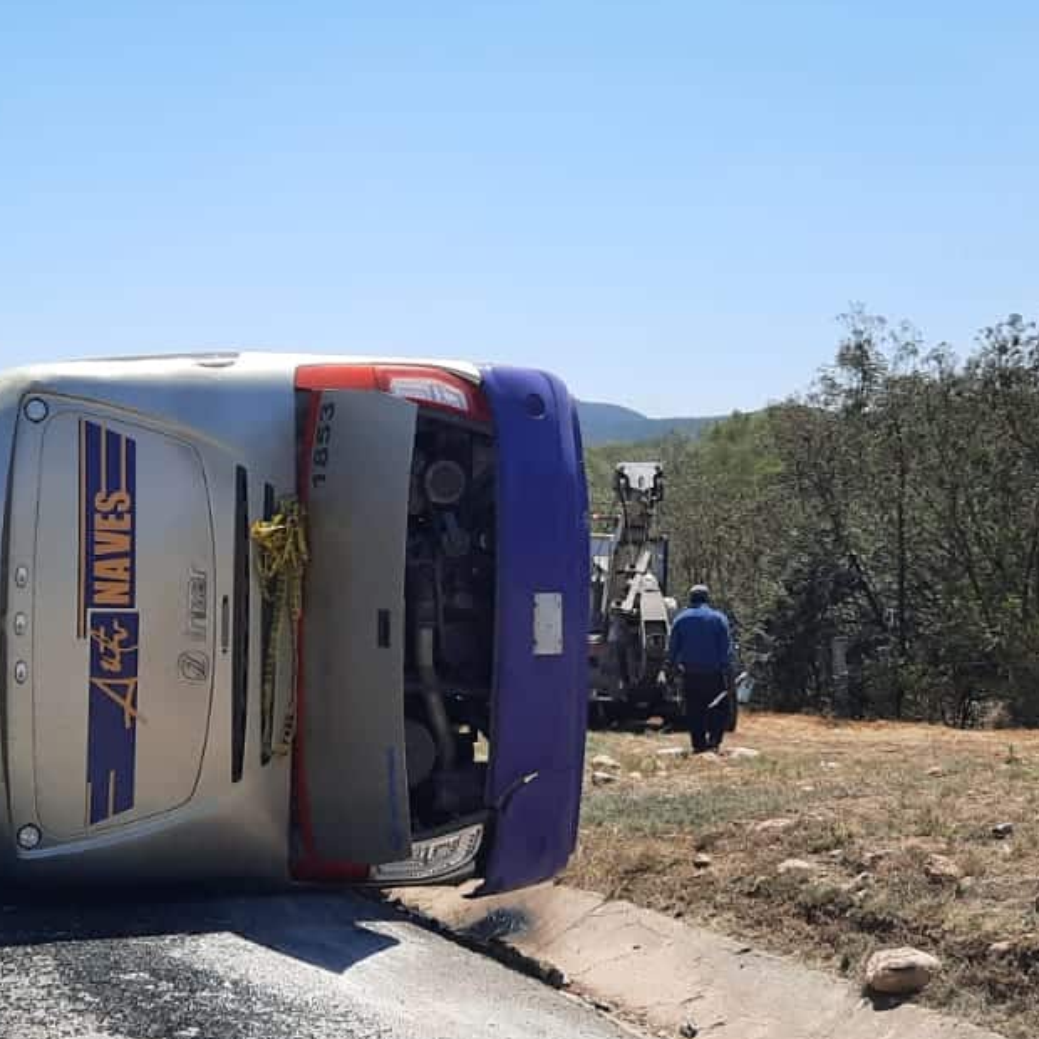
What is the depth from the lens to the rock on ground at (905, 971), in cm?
672.7
